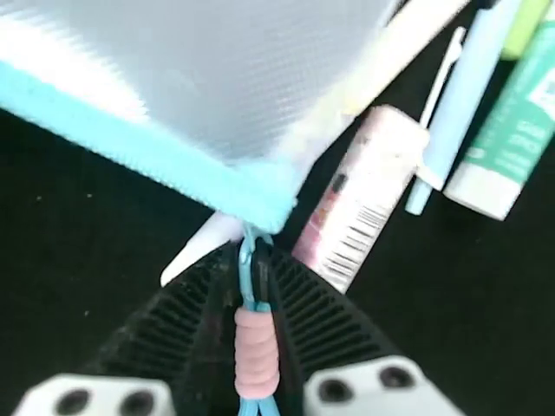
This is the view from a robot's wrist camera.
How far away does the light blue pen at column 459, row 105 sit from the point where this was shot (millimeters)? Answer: 129 mm
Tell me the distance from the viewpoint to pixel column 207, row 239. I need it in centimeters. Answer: 12.6 cm
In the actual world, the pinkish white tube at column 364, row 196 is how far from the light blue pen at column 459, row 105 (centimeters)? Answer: 4.7 cm
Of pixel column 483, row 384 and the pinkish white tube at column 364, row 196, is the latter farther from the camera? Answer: no
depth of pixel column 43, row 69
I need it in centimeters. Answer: 10.9 cm
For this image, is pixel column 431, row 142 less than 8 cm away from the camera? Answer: no
